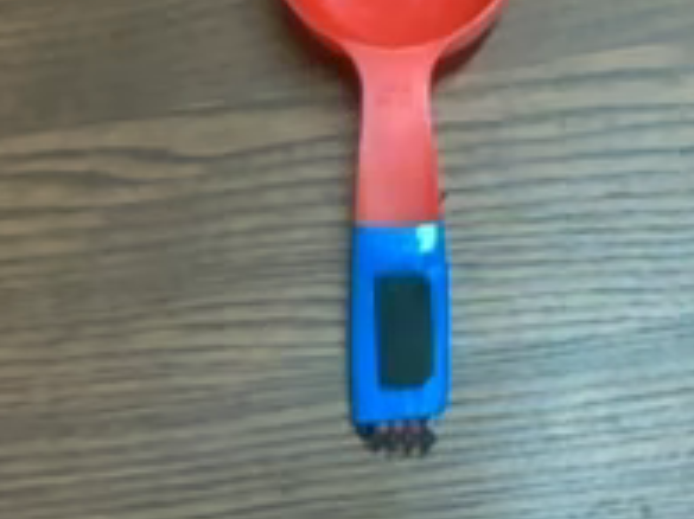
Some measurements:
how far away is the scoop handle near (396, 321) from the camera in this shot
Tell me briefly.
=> Around 0.272 meters.
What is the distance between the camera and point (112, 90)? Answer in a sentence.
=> I'd say 0.309 meters.
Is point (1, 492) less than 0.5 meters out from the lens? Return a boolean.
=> True
